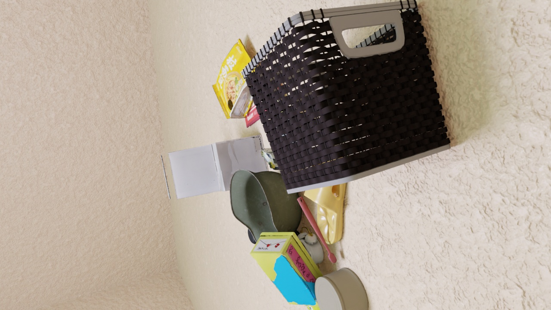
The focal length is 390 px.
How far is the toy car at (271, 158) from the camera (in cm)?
122.6
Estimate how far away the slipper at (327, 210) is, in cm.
97.3
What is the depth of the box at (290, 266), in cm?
106.3
